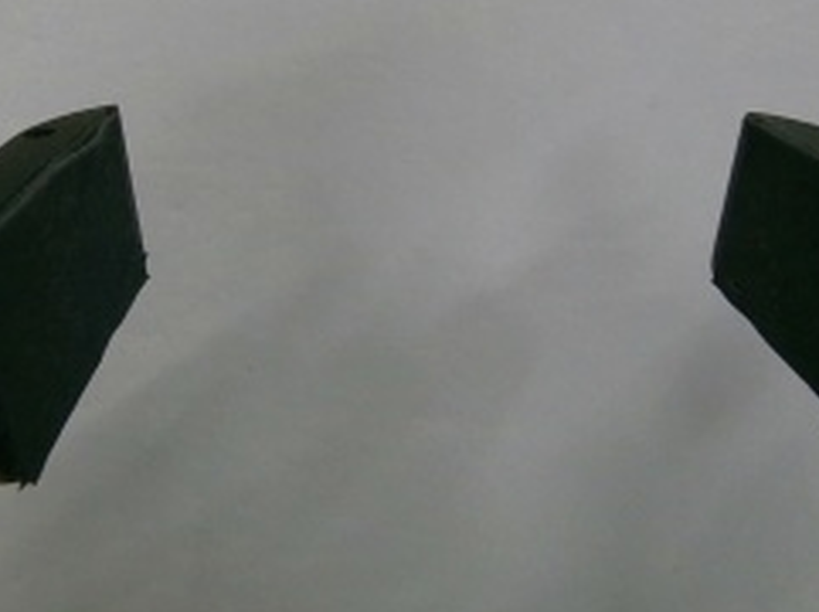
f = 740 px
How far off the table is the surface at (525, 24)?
0 millimeters
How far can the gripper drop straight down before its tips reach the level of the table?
28 millimeters
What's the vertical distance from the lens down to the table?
121 millimeters
